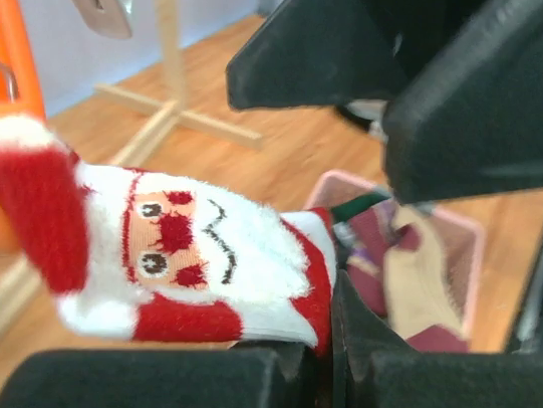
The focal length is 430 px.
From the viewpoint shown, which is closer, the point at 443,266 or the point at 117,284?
the point at 117,284

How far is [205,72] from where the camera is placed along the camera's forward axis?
0.809 m

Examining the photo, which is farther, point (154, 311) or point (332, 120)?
point (332, 120)

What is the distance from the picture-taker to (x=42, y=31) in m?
0.636

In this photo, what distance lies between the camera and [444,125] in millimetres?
55

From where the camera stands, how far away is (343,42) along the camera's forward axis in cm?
12.8

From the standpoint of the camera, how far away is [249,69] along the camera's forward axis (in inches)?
4.69

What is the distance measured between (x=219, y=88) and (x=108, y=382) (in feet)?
2.565

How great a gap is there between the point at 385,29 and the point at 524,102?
8.4 centimetres

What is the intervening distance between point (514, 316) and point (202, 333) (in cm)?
56.6

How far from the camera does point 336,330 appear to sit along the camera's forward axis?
0.289ft

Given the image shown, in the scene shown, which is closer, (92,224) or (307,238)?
(92,224)

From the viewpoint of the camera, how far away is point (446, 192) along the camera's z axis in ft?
0.195

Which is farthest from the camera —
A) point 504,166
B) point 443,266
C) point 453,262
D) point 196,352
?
point 453,262

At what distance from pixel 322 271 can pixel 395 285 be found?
36.0 centimetres

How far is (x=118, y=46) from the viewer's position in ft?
2.447

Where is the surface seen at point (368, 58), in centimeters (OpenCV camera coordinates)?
(3.0, -4.5, 13.3)

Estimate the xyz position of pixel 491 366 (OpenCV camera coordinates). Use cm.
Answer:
(1.7, 1.3, 3.1)

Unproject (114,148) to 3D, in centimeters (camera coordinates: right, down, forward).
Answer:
(-22.3, -8.0, 66.6)

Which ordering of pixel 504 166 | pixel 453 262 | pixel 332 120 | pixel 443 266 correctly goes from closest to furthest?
pixel 504 166
pixel 443 266
pixel 453 262
pixel 332 120

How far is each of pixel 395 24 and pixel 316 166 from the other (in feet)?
1.771

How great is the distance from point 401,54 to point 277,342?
0.333 feet

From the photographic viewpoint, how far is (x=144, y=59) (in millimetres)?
801
